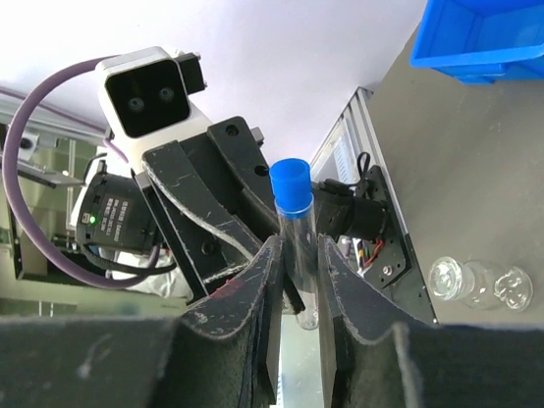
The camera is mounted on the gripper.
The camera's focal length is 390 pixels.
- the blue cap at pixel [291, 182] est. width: 1.2 cm.
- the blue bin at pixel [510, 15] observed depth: 44.3 cm.
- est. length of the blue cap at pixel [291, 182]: 1.7 cm.
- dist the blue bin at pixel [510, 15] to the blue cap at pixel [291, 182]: 45.1 cm.
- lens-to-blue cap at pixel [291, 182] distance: 11.6 cm.
